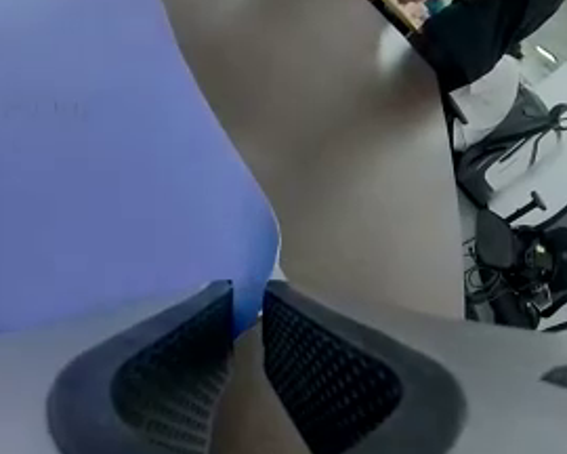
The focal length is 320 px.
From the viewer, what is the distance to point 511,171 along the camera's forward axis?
8.991 feet

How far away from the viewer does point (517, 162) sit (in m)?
2.71

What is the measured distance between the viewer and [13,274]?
0.298ft

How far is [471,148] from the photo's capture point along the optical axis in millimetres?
1574
